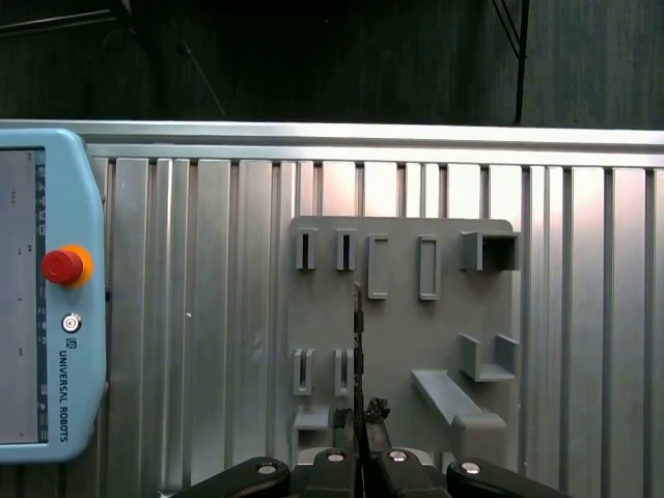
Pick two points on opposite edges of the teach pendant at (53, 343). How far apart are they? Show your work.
Real size ≈ 29.1 cm
Edges: (53, 129), (53, 462)
Size in pixels = 462 − 129 = 333 px
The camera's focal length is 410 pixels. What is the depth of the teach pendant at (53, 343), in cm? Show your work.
Depth = focal length × real size ÷ size in pixels = 410 × 29.1 ÷ 333 = 35.8 cm
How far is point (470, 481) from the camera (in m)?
0.099
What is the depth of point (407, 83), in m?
1.222
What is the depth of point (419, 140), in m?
0.392
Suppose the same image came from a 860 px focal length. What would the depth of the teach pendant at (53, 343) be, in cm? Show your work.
Depth = focal length × real size ÷ size in pixels = 860 × 29.1 ÷ 333 = 75.2 cm
